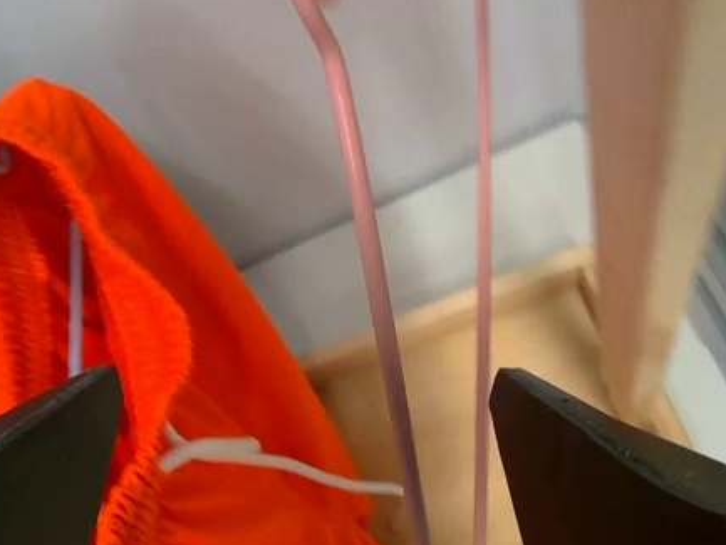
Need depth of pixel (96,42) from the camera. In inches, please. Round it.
Pixel (96,42) appears at a camera distance of 16 inches.

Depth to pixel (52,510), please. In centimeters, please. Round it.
Relative to the camera, pixel (52,510) sits at a depth of 11 centimeters.

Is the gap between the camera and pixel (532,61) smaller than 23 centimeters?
nope

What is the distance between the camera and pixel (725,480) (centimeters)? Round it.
Pixel (725,480) appears at a camera distance of 9 centimeters.

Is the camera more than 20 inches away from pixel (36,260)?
nope

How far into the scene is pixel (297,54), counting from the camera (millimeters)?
Pixel (297,54) lies at roughly 457 millimeters from the camera.

